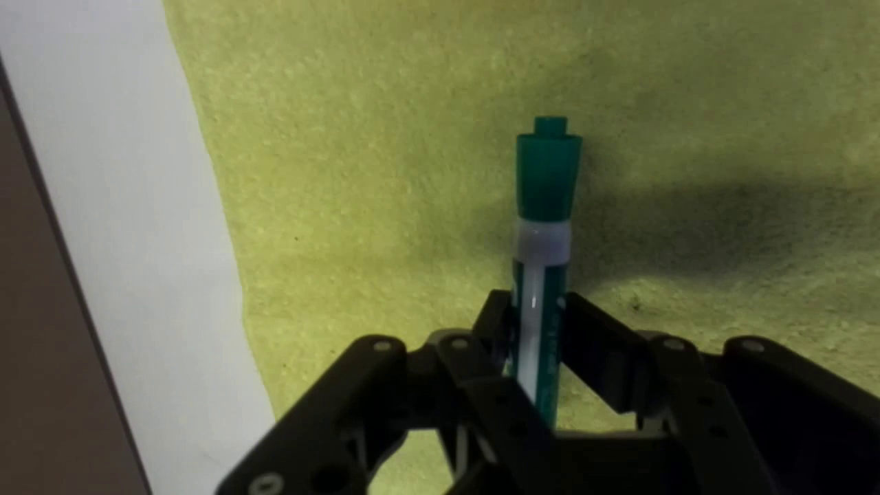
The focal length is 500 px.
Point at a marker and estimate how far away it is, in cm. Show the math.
Location: (548, 148)
Edge pixels: (513, 268), (566, 273)
Apparent size = √((566 − 513)² + (273 − 268)²) = 53 px
Physical size ≈ 1.6 cm
Distance from the camera = focal length × physical size ÷ apparent size = 500 × 1.6 ÷ 53 = 15.1 cm
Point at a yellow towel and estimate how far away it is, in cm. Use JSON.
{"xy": [368, 98], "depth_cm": 18.7}
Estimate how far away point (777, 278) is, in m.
0.171
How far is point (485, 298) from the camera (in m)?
0.198
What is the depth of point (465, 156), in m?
0.184
